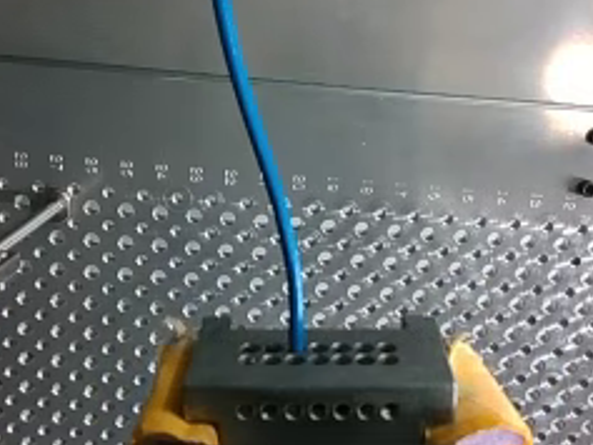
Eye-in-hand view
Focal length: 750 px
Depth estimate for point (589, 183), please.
435 millimeters
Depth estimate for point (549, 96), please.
427 millimeters
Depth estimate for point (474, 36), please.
419 millimeters
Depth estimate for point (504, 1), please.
415 millimeters
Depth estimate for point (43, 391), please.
475 millimeters
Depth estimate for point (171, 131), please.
434 millimeters
